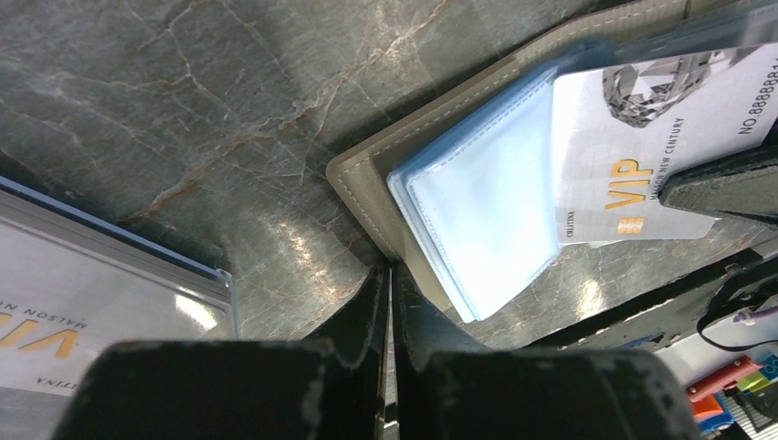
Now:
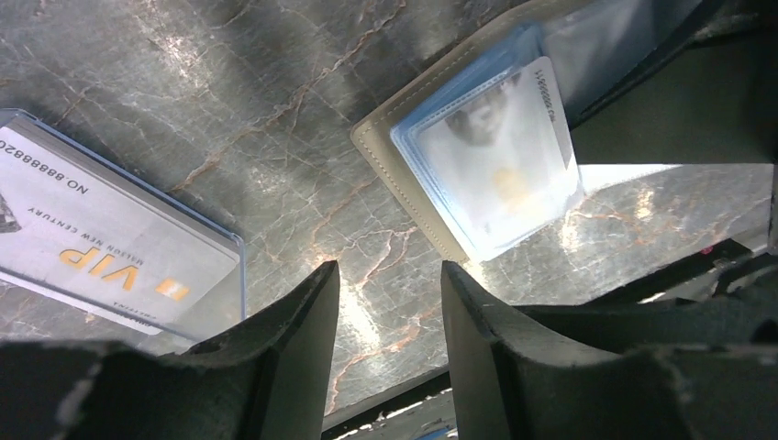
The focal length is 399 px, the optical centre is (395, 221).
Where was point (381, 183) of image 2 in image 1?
hidden
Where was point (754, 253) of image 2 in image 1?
[764, 259]
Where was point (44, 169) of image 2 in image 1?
out of view
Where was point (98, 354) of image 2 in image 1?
on the gripper
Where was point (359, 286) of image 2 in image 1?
hidden
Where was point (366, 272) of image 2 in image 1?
hidden
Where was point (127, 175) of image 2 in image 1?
[54, 203]
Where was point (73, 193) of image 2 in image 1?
out of view
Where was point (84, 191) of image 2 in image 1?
out of view
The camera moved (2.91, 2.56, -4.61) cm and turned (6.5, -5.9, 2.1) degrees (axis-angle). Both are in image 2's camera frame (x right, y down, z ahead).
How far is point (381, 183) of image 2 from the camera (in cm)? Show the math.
Same point in image 1: hidden, so can't triangulate
Depth by eye ~ 17.8 cm
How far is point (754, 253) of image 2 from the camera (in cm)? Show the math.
Same point in image 1: (764, 259)
Lens distortion: small
Without the rotation = (764, 259) rotated by (-6.5, 5.9, -2.1) degrees = (858, 296)
Disparity in x = 858 - 754 = 104 px
Pixels from centre = 858 - 395 = 463 px
Depth = (focal length * move right - pixels from centre * move ahead) / disparity = (399 * 2.91 - 463 * (-4.61)) / 104 = (1161.09 - (-2134.43)) / 104 = 3295.52 / 104 = 31.7 cm
